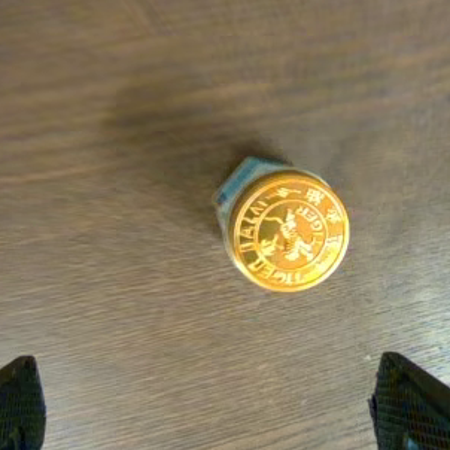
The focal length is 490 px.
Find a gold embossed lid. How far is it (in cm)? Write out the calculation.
Position in the image: (289, 225)
Opposite edges: (245, 274), (330, 189)
Size in pixels = sqrt((330 - 245)^2 + (274 - 189)^2) = 120 px
Real size ≈ 3.9 cm
Distance = focal length * real size / size in pixels = 490 * 3.9 / 120 = 15.9 cm
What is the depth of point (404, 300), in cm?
22.2
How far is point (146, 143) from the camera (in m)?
0.20
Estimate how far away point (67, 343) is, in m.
0.22
